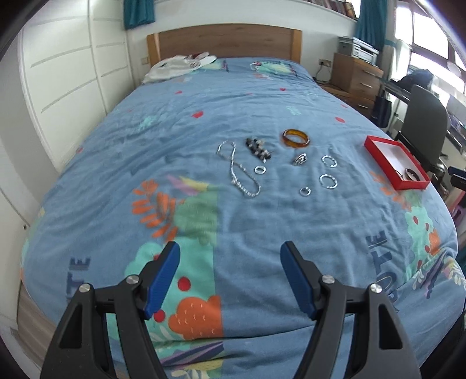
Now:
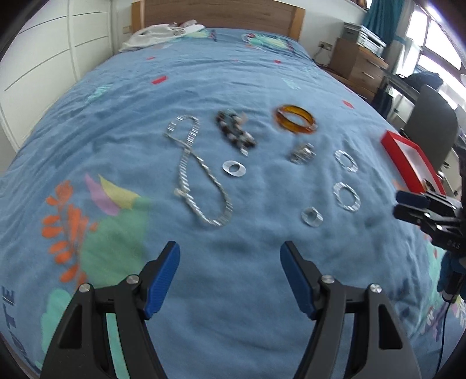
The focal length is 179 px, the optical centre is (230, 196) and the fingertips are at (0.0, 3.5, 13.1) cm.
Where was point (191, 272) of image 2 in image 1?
[243, 217]
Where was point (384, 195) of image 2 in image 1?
[358, 179]
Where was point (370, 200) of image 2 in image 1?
[346, 183]
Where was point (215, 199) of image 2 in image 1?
[252, 185]
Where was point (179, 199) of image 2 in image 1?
[233, 185]
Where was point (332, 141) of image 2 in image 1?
[320, 150]
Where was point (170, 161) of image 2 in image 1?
[224, 167]
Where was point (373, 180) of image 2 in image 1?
[350, 171]
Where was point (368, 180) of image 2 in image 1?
[345, 171]
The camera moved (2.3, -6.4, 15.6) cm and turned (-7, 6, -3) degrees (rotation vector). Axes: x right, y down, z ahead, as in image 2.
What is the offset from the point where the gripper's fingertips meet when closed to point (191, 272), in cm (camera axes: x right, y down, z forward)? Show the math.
Match in image 1: (243, 217)
Lens distortion: small
With the camera's turn undone = (243, 217) rotated by (7, -6, 3) degrees = (224, 195)
Disparity in y = 195 - 272 = -77 px
Pixels from centre = 195 - 196 = -1 px
Depth = (focal length * move down - pixels from centre * move ahead) / disparity = (179 * (-6.4) - (-1) * 15.6) / (-77) = (-1145.6 - (-15.6)) / (-77) = -1130 / (-77) = 14.7 cm
Right of the camera ~ -3.5 cm
Down from the camera ~ 6.8 cm
From the fingertips = (right, down, depth) - fingertips = (-3.5, 6.8, 14.7) - (0.0, 3.5, 13.1) = (-3.5, 3.3, 1.6) cm
Between the fingers? no
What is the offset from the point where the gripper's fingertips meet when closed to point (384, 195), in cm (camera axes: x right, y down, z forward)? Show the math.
Match in image 1: (358, 179)
Lens distortion: too large to triangulate
Depth by eye ~ 19.9 cm
Right of the camera ~ 23.5 cm
Down from the camera ~ -0.1 cm
From the fingertips = (right, down, depth) - fingertips = (23.5, -0.1, 19.9) - (0.0, 3.5, 13.1) = (23.5, -3.6, 6.8) cm
Between the fingers? no
